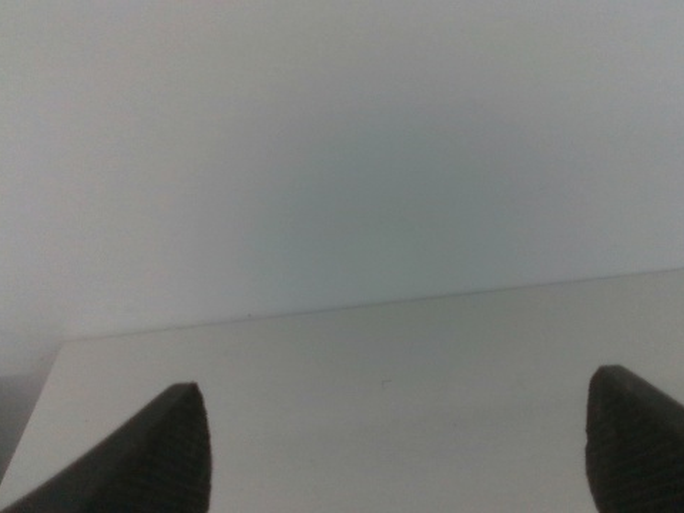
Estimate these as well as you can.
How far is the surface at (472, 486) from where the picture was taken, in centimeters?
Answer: About 44.1 centimeters.
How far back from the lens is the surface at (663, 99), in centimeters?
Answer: About 57.3 centimeters.
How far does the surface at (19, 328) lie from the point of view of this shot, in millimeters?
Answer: About 638 millimeters.
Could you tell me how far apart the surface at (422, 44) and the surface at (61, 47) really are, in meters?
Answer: About 0.293 meters.
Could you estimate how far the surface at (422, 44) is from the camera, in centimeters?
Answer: About 55.0 centimeters.
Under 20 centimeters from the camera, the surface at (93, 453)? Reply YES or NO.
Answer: YES.
